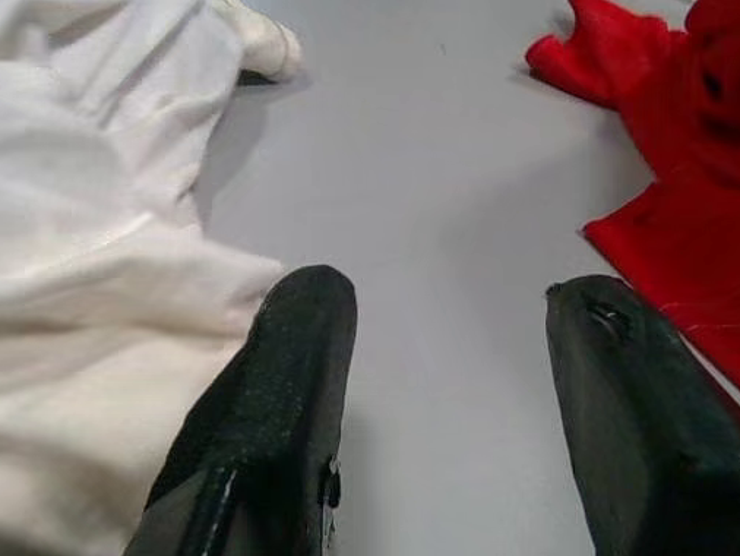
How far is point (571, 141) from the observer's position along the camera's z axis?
0.350 metres

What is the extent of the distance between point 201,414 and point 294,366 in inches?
0.44

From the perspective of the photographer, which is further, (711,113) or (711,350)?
(711,113)

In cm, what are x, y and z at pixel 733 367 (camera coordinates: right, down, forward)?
(14.0, 3.5, 22.0)

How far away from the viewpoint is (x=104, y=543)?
123 mm

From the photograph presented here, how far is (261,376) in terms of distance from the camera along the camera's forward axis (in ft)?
0.224

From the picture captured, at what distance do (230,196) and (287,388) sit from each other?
225 mm

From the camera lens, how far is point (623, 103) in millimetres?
387

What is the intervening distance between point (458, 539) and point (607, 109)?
0.321 metres

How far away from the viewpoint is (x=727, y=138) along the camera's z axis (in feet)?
1.027

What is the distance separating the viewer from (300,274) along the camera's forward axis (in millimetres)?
92

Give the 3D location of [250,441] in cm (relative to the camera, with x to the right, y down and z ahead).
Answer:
(-1.2, 1.6, 6.1)

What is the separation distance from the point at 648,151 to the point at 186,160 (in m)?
0.263

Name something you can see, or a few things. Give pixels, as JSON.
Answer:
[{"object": "white garment", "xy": [63, 196]}]

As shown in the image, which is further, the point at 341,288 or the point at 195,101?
the point at 195,101

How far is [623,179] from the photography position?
1.051 feet

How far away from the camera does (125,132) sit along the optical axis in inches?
9.43
